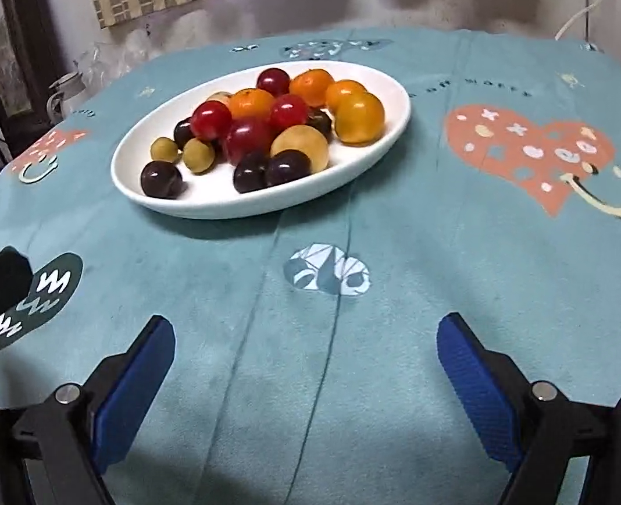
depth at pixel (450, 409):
12.8cm.
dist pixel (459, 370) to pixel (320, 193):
13.6cm.
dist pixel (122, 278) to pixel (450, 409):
20.1cm.
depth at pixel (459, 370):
9.9cm.
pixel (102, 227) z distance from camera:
25.0cm.
